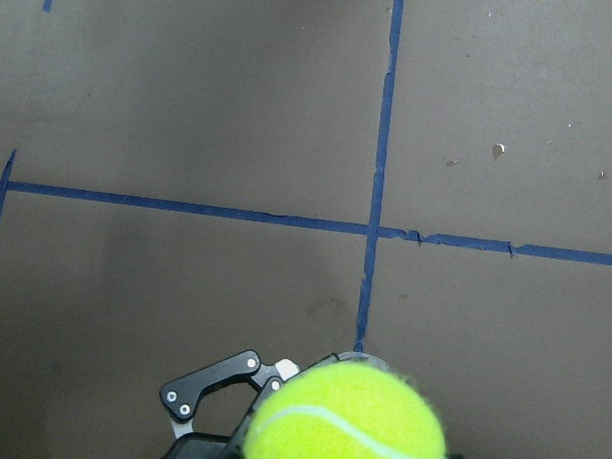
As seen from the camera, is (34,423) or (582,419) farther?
(34,423)

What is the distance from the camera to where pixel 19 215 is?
0.490 metres

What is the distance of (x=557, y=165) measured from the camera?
430mm

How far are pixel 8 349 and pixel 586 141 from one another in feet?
1.975

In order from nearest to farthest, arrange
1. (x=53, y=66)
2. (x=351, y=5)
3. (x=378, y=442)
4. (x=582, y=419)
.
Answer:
(x=378, y=442), (x=582, y=419), (x=351, y=5), (x=53, y=66)

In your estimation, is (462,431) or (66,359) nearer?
(462,431)

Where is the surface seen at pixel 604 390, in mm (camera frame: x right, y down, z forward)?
(256, 139, 397)

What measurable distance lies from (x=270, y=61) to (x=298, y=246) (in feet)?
0.650

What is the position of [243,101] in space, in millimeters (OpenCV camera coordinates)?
(-65, -133, 478)

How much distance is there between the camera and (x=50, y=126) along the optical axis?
501 mm

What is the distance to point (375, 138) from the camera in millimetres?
455

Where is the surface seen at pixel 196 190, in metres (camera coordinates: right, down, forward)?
(-0.112, -0.040, 0.470)

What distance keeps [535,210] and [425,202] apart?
0.099 meters

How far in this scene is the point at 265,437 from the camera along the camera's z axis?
0.169m

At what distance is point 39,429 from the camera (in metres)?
0.452

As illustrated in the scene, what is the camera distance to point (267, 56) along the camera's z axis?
0.482 metres

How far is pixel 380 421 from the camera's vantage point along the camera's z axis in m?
0.157

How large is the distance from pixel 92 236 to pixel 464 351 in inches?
15.03

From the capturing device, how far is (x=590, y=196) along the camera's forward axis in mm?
422

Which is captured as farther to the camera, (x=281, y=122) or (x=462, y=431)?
(x=281, y=122)

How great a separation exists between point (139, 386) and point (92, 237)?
15.8cm

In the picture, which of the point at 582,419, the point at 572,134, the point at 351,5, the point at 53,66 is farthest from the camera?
the point at 53,66

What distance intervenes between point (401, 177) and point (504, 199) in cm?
9.6
